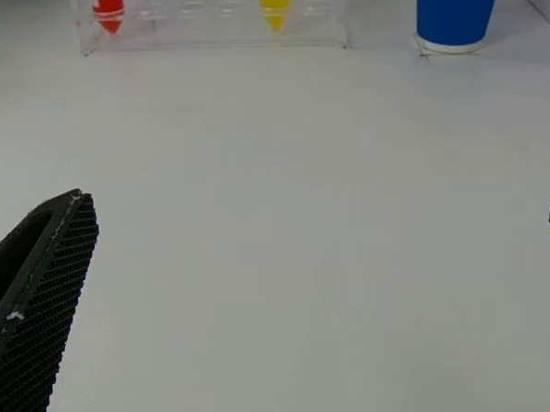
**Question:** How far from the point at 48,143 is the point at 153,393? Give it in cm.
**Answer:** 23.4 cm

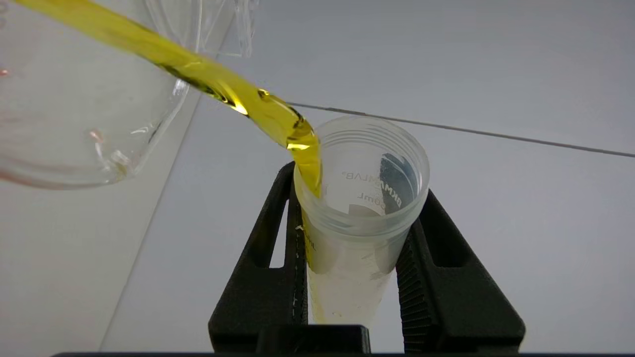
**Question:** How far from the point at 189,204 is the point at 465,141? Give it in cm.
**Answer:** 31.0 cm

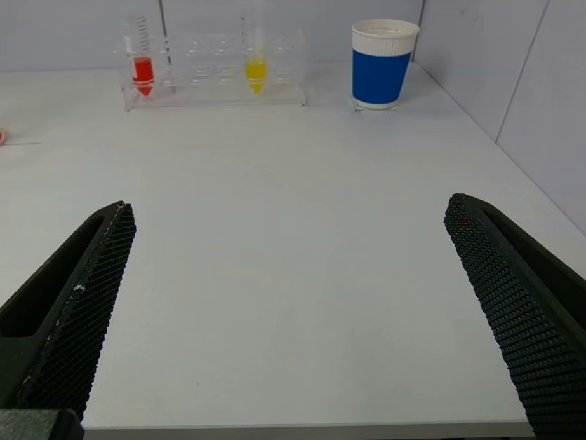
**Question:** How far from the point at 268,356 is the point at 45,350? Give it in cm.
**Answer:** 18.6 cm

